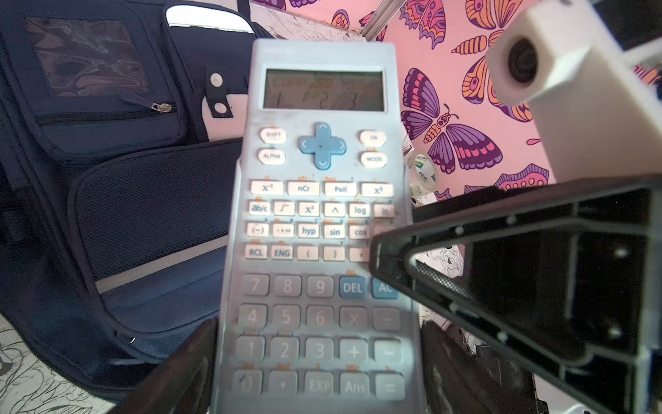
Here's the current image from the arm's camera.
estimated depth of the pale blue scientific calculator located at column 322, row 215 (centimetres): 10
Distance (the surface at column 131, row 173, the pale blue scientific calculator located at column 322, row 215) (centimetres): 20
d(the surface at column 52, row 48, the surface at column 411, row 136) (centimetres): 72
distance from the surface at column 81, row 156 to the surface at column 295, row 128 (centimetres): 22
farther from viewpoint the surface at column 411, row 136 vs the surface at column 131, row 173: surface at column 411, row 136
